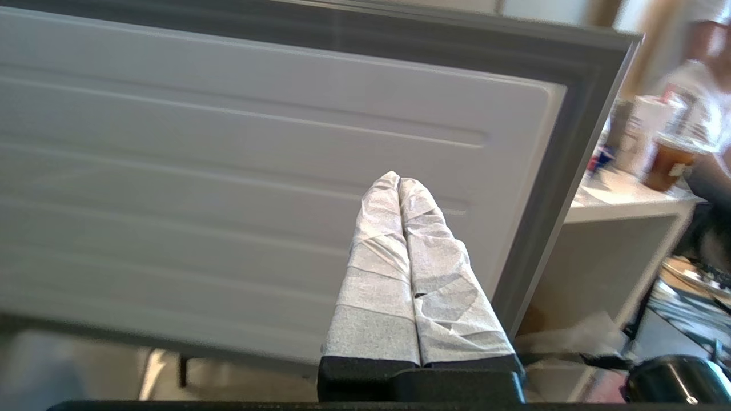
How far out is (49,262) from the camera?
0.381m

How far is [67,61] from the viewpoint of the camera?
313 mm

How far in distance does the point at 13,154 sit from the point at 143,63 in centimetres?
14.6

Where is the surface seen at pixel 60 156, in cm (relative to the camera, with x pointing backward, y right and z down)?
(-34.0, -28.5, -5.0)

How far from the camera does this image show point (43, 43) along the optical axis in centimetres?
30.3

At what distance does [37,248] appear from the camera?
1.216 feet

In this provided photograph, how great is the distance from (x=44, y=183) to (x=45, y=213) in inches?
1.28

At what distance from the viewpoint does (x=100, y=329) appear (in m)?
0.435

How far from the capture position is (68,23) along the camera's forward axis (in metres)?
0.302

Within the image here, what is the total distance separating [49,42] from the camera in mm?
304

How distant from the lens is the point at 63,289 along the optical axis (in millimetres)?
400

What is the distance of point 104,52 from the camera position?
0.315 metres

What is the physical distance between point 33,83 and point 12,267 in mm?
192

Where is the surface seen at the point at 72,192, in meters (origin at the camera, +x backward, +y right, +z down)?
(-0.355, -0.285, -0.017)

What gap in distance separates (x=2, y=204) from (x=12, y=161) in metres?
0.045

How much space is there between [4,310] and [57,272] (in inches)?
2.64

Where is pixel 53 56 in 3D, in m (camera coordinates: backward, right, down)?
(-0.309, -0.264, -0.130)

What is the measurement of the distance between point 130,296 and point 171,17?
1.000ft
